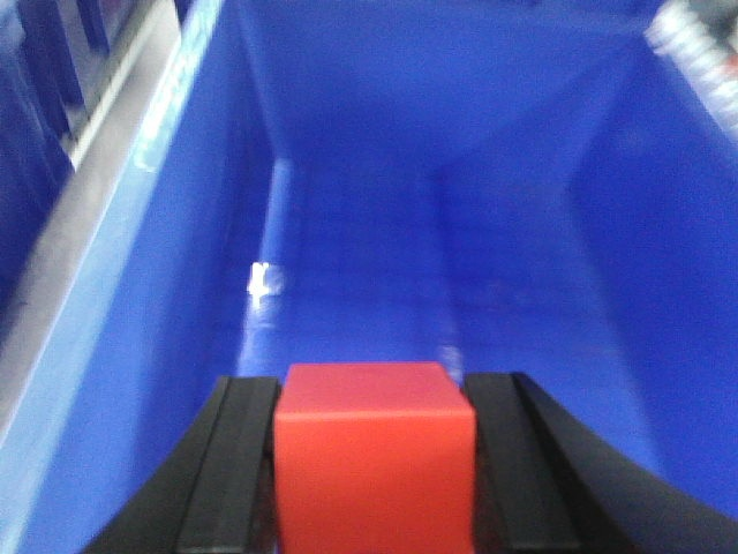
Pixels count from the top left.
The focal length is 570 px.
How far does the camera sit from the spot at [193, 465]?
Estimated at 8.6cm.
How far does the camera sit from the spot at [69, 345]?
Estimated at 21.2cm.
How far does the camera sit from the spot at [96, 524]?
Estimated at 22.7cm.
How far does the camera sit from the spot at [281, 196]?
Estimated at 51.0cm.
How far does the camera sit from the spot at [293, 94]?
Estimated at 49.1cm.
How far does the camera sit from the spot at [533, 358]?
Estimated at 42.4cm.
